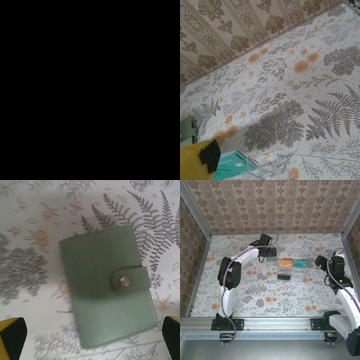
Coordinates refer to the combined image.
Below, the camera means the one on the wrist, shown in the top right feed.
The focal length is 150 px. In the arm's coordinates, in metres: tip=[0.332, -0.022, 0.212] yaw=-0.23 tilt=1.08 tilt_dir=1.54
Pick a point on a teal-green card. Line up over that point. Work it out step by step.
Teal-green card: pixel (230, 165)
Spot straight below the gripper: (332, 172)
Offset right in the picture ≈ -0.130 m
Offset up in the picture ≈ 0.008 m
Picture right, in the arm's axes = (cos(yaw), sin(yaw)) = (cos(-0.23), sin(-0.23)) = (0.974, -0.228)
Picture up, in the arm's axes = (-sin(yaw), cos(yaw)) = (0.228, 0.974)
Move = offset right × picture right + offset up × picture up = -0.130 × (0.974, -0.228) + 0.008 × (0.228, 0.974) = (-0.125, 0.037) m
New position = tip + move = (0.332, -0.022) + (-0.125, 0.037) = (0.207, 0.015) m
Distance to move = √((-0.125)² + 0.037²) = 0.130 m
Lined up before the move (within 0.02 m)? 0.130 ≥ 0.02, so no
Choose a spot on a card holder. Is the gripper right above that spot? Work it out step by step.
Card holder: pixel (184, 133)
Spot straight below the gripper: (332, 172)
Offset right in the picture ≈ -0.367 m
Offset up in the picture ≈ 0.104 m
Picture right, in the arm's axes = (cos(yaw), sin(yaw)) = (cos(-0.23), sin(-0.23)) = (0.974, -0.228)
Picture up, in the arm's axes = (-sin(yaw), cos(yaw)) = (0.228, 0.974)
Move = offset right × picture right + offset up × picture up = -0.367 × (0.974, -0.228) + 0.104 × (0.228, 0.974) = (-0.334, 0.185) m
New position = tip + move = (0.332, -0.022) + (-0.334, 0.185) = (-0.002, 0.163) m
Distance to move = √((-0.334)² + 0.185²) = 0.382 m
Lined up (within 0.02 m)? 0.382 ≥ 0.02, so no
